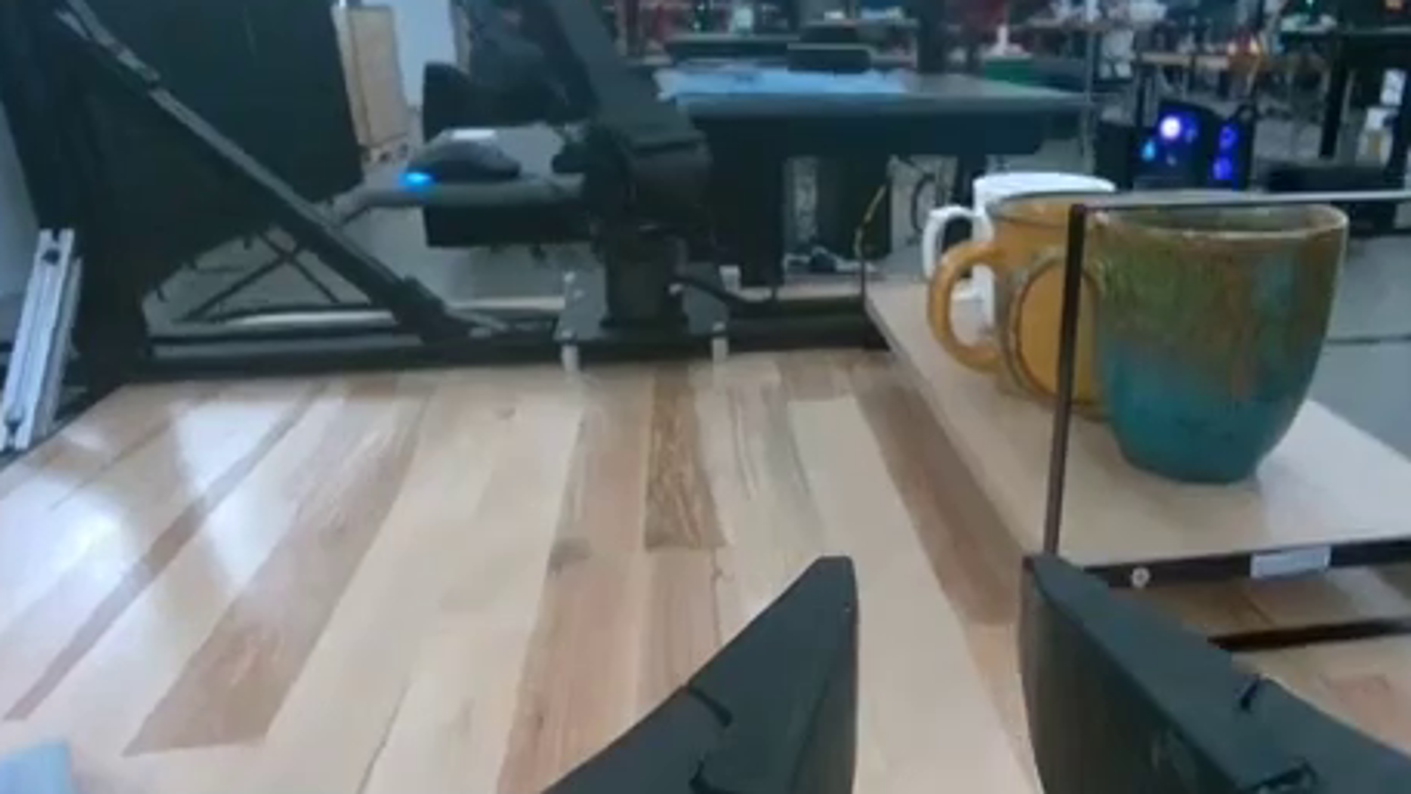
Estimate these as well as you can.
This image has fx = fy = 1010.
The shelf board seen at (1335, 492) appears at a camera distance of 438mm.
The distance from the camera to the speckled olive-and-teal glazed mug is 393mm.
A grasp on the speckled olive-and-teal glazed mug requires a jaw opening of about 91mm.
